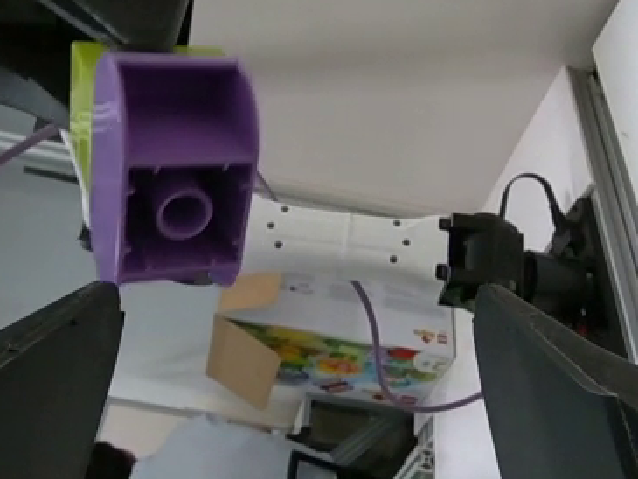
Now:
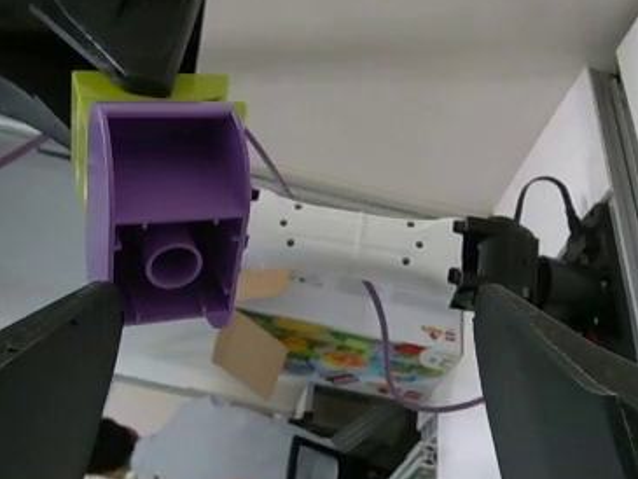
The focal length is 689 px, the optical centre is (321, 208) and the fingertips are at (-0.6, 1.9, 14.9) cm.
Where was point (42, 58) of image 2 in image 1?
[35, 48]
